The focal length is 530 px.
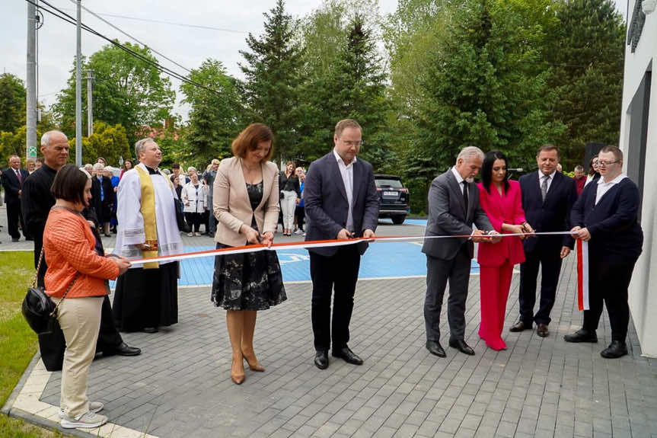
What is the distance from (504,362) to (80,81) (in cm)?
2515

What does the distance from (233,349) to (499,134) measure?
23.0m

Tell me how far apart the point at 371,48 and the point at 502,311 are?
27842 millimetres

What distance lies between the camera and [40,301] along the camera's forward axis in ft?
11.0

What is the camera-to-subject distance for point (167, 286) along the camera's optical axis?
19.6 feet

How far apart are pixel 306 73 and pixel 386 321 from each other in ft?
102

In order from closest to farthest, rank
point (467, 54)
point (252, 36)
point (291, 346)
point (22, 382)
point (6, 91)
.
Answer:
point (22, 382) → point (291, 346) → point (467, 54) → point (252, 36) → point (6, 91)

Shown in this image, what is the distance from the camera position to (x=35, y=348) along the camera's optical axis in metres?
5.30

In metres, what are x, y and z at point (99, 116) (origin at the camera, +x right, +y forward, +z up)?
(-22.60, 52.53, 10.14)

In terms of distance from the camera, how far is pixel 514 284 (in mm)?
9078

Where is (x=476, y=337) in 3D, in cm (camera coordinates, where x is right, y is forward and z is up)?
(165, 596, -133)

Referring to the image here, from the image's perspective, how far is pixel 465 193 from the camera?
538 cm

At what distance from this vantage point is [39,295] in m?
3.35

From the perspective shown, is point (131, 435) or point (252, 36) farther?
point (252, 36)

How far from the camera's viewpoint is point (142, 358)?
5.09 meters

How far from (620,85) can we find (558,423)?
130 ft

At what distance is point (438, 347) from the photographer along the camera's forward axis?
5.36m

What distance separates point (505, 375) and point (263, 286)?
2320 millimetres

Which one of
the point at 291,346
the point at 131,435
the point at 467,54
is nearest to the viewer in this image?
the point at 131,435

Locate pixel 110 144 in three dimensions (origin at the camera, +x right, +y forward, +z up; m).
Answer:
(-15.97, 38.94, 5.45)

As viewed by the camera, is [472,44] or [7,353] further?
[472,44]

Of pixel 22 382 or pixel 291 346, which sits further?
pixel 291 346

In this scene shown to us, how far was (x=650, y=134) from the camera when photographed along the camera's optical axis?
5.93 m
